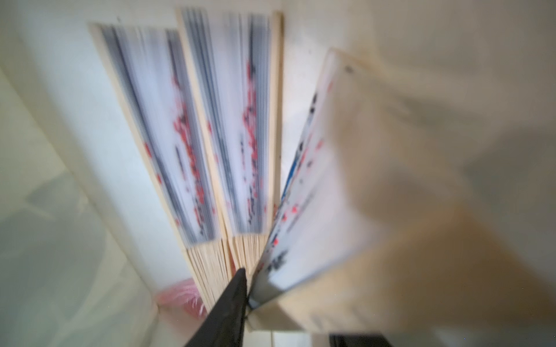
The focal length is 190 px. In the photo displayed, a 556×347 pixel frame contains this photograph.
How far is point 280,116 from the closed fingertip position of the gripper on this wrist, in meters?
0.076

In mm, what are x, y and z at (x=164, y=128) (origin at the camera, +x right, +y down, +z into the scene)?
(-60, -21, 101)

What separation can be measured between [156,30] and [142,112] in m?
0.036

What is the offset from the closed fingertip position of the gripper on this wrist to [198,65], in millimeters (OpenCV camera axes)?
(-37, -94, -9)

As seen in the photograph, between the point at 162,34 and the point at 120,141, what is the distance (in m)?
0.060

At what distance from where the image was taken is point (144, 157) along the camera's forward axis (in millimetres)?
109

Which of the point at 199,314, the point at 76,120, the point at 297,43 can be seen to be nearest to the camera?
the point at 297,43

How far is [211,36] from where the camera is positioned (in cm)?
8.2

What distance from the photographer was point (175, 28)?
0.082m

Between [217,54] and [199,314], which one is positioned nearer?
[217,54]

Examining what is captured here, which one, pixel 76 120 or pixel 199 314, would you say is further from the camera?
pixel 199 314

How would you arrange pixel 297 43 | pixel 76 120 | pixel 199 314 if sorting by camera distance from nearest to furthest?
1. pixel 297 43
2. pixel 76 120
3. pixel 199 314

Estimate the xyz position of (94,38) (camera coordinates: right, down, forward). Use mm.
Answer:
(-80, -54, 84)

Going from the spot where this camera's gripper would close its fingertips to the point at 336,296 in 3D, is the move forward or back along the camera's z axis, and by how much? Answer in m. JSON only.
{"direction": "back", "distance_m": 0.019}

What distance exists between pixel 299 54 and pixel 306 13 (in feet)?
0.044

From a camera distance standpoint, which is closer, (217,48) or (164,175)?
(217,48)

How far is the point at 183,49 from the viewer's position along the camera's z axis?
0.277 ft

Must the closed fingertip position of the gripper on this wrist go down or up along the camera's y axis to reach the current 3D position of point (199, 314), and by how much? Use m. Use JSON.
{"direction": "down", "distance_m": 0.110}

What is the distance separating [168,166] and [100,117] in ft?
0.129

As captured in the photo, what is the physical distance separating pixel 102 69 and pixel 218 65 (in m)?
0.056

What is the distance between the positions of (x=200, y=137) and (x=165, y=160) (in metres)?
0.027

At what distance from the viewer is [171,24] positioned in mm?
81

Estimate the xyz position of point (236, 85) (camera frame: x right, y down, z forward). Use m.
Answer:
(-0.020, -0.037, 0.090)

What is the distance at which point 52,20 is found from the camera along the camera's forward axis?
0.271 ft

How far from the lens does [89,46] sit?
0.086m

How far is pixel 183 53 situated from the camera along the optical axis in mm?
85

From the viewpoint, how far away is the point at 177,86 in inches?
3.60
